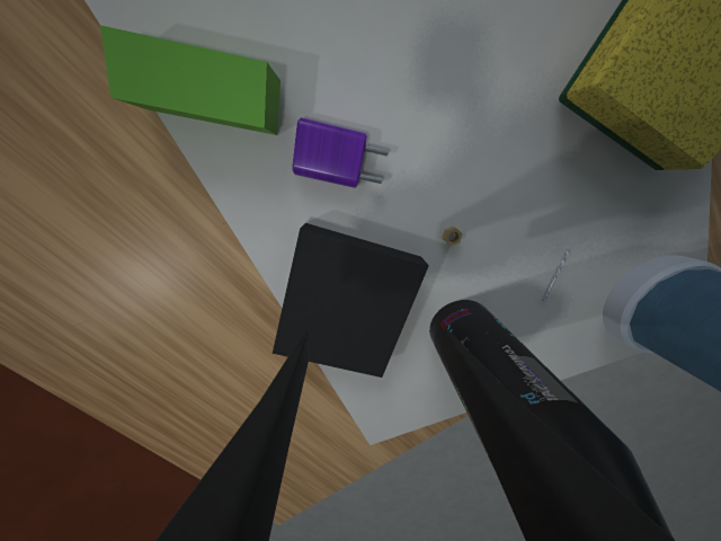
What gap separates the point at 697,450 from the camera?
129.0 cm

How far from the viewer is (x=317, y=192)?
19.2 centimetres

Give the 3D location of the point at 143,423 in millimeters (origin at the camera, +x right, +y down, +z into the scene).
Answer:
(-234, 164, 270)

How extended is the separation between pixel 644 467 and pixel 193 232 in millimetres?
2258

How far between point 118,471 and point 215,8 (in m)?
0.520

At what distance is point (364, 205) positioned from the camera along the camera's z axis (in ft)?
0.646

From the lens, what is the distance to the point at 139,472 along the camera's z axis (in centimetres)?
34.8

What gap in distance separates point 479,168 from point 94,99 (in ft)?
0.894

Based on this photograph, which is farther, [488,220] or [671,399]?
[671,399]

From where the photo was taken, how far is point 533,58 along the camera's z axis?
0.167 metres

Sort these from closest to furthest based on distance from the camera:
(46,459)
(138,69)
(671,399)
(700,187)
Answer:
1. (138,69)
2. (700,187)
3. (46,459)
4. (671,399)

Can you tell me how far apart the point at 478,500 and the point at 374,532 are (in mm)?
629

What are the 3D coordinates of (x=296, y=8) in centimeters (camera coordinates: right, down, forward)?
(-3.9, -16.2, 15.5)

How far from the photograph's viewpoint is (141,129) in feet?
0.574

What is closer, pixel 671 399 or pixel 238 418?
pixel 238 418

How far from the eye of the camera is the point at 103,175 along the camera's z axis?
0.606ft

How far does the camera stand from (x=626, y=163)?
0.629ft
